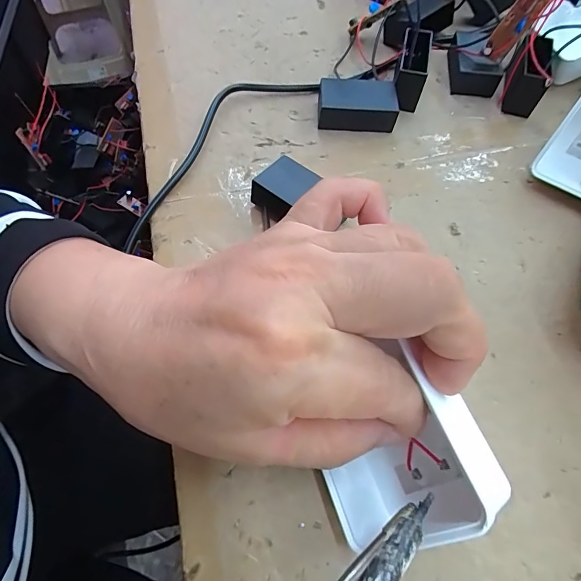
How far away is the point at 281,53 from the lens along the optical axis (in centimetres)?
29.8

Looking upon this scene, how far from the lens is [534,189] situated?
0.249 meters

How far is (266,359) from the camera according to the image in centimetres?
10.1

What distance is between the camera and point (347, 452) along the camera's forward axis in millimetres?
137

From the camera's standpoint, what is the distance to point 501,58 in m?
0.274

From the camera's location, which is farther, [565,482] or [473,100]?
[473,100]

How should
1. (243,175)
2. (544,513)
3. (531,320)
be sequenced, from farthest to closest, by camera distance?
(243,175), (531,320), (544,513)

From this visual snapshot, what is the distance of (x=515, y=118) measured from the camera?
0.277 meters

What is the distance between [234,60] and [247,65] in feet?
0.033

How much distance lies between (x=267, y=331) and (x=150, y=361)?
0.128ft

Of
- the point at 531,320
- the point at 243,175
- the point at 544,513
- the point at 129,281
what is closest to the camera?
the point at 129,281

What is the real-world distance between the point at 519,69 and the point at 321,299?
10.30 inches

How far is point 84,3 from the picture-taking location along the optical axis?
1.515 metres

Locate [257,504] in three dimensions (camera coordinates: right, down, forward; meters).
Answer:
(-0.014, 0.084, 0.165)

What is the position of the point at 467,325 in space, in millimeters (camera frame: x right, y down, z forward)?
(47, 9, 114)

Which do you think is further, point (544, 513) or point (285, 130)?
point (285, 130)

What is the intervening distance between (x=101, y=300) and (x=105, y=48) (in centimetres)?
185.2

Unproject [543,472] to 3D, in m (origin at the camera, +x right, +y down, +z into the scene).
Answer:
(0.102, 0.074, 0.177)

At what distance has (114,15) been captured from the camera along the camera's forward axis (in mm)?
1179

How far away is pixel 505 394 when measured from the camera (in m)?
0.188

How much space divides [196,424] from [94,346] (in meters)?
0.044

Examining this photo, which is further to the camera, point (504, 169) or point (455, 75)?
point (455, 75)

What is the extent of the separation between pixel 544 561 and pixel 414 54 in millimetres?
290
